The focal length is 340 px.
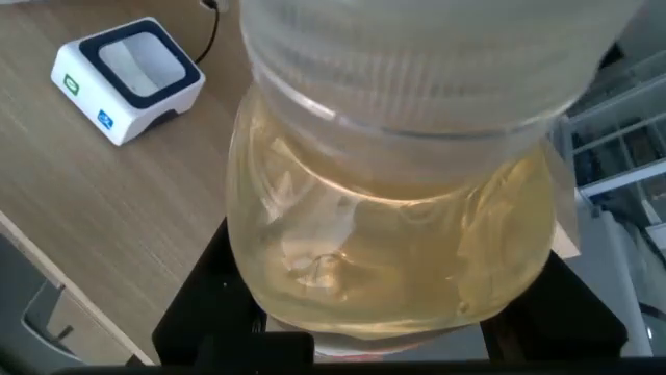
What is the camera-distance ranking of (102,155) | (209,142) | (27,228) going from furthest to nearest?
(209,142) → (102,155) → (27,228)

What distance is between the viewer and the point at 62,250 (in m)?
0.302

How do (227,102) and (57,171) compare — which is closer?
(57,171)

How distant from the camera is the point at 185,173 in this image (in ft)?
1.326

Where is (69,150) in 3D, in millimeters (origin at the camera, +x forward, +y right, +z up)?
(336, -263, 36)

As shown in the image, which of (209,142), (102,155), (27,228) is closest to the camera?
(27,228)

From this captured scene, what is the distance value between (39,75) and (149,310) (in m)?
0.266

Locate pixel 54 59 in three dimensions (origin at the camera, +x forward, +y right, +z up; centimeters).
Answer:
(35.9, -29.7, 13.6)

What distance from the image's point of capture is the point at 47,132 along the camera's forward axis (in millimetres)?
329

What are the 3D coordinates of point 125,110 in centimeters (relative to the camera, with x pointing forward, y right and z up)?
(33.1, -20.3, 7.5)

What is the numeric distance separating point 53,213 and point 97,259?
5.7 cm

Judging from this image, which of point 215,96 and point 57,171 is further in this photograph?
point 215,96

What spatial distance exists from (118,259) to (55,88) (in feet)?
0.633

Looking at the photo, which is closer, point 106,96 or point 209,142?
point 106,96

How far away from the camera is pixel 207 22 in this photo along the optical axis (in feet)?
1.703

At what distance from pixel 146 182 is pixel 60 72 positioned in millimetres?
133

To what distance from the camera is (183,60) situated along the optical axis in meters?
0.384

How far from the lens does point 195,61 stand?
475mm

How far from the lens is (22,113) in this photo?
0.323 meters

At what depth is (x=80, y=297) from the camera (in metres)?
0.298

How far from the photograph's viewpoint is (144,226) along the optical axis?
0.352m

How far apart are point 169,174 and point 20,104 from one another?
146 mm
